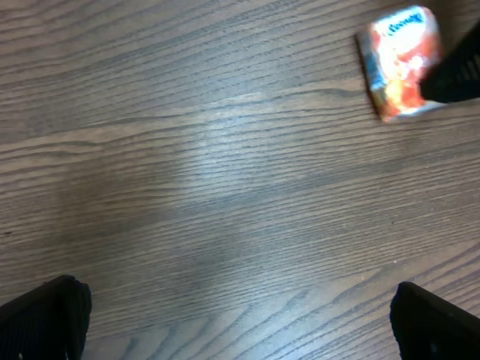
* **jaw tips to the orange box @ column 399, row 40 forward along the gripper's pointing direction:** 19.8 cm.
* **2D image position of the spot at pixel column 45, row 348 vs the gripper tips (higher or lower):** Lower.
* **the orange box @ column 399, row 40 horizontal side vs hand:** Right.
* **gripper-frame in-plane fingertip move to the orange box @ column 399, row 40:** 12.4 cm right, 6.0 cm up.
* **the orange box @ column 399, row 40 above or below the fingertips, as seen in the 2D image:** Above.
